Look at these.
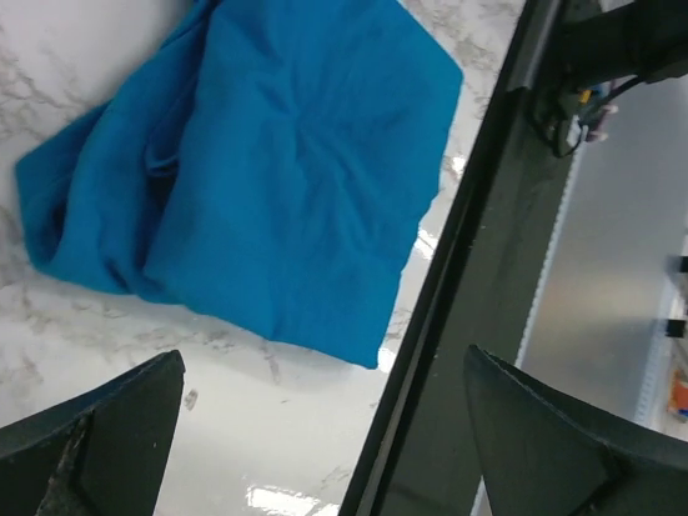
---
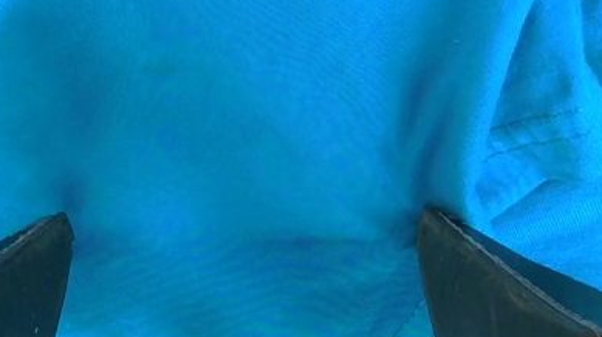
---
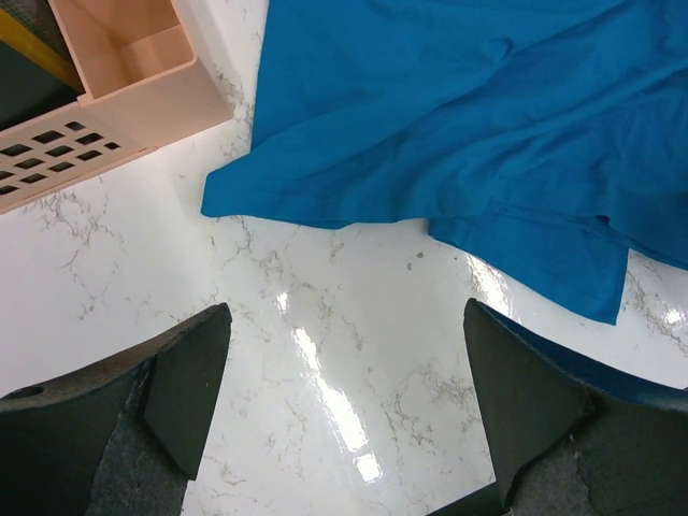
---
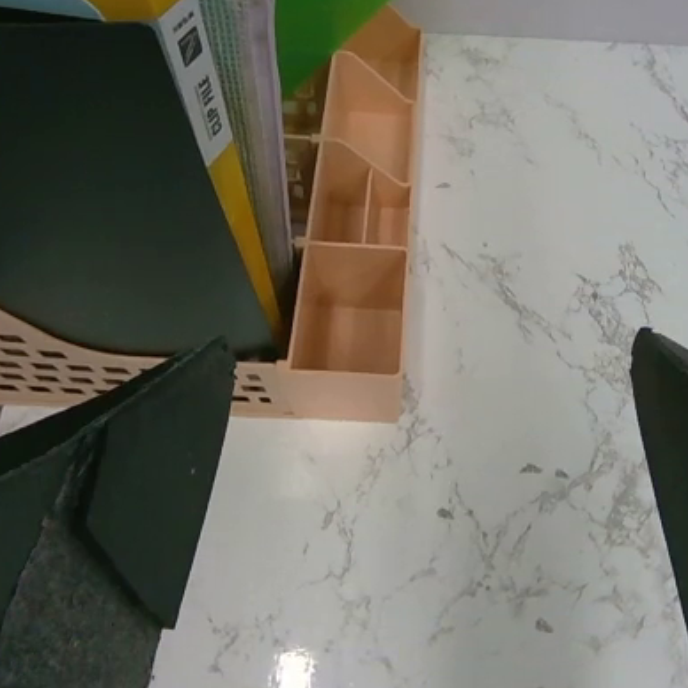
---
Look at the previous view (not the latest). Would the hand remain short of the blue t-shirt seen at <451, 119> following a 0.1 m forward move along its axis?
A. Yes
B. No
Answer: A
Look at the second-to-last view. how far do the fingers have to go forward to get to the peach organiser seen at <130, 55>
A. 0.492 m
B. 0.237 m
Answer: B
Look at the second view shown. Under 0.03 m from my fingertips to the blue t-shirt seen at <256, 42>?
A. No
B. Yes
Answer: A
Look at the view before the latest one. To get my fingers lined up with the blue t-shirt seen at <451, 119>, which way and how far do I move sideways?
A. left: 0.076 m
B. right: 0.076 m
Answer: B
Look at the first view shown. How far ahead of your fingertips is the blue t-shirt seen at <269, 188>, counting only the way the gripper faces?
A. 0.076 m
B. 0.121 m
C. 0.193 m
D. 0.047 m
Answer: B
